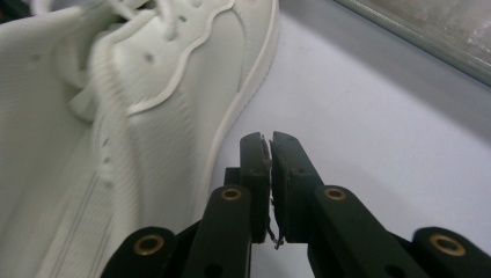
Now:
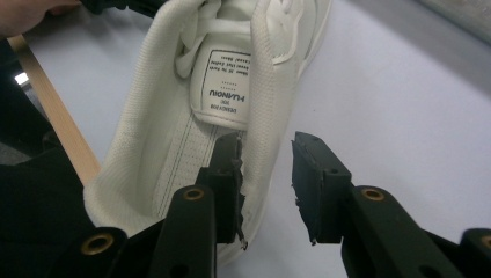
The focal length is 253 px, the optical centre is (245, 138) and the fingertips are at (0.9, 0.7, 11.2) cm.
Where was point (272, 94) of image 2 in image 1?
[138, 156]
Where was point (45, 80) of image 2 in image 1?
out of view
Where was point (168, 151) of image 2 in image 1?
[61, 219]
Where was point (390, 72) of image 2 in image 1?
[348, 101]
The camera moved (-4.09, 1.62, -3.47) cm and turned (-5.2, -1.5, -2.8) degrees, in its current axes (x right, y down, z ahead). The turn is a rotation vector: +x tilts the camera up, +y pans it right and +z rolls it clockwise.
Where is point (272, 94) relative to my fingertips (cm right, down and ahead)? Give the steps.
Match in image 1: (138, 156)
Lens distortion: small
With the camera's turn undone = (138, 156) rotated by (5.2, 1.5, 2.8) degrees = (146, 128)
Shift in x = 146 - 272 = -126 px
Pixels from centre = 146 - 245 = -99 px
Depth = (focal length * move right - pixels from centre * move ahead) / shift = (253 * (-4.09) - (-99) * (-3.47)) / (-126) = (-1034.77 - 343.53) / (-126) = -1378.3 / (-126) = 10.9 cm
Right of the camera = (x - centre x) * depth / focal length = (272 - 245) * 10.9 / 253 = 1.2 cm
Down from the camera = (y - centre y) * depth / focal length = (94 - 138) * 10.9 / 253 = -1.9 cm
Offset = (right, down, depth) - fingertips = (1.2, -1.9, 10.9) - (0.9, 0.7, 11.2) = (0.3, -2.6, -0.3) cm
Between the fingers? no
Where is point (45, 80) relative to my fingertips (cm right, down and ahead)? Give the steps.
Match in image 1: out of view, so can't triangulate
Depth ~ 23.9 cm
Right of the camera ~ -19.1 cm
Down from the camera ~ -5.6 cm
Offset = (right, down, depth) - fingertips = (-19.1, -5.6, 23.9) - (0.9, 0.7, 11.2) = (-20.0, -6.3, 12.7) cm
Between the fingers? no
